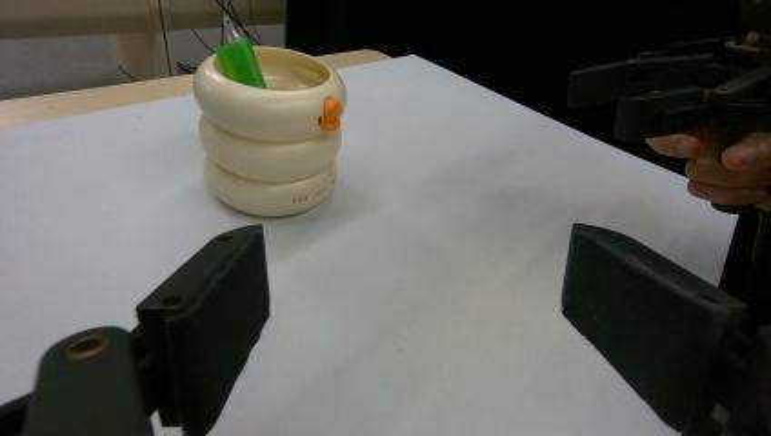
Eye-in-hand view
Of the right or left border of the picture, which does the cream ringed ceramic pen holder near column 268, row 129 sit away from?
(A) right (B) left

A

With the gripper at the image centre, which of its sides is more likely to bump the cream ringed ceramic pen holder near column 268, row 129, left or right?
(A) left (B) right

A

